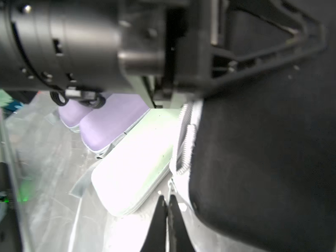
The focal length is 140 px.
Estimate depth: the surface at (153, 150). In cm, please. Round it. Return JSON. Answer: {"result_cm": 19}
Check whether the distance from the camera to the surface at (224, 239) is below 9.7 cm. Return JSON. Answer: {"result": false}
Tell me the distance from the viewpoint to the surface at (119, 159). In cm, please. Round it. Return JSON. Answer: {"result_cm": 20}
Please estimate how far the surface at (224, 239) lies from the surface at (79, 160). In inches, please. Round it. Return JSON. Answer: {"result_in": 10}
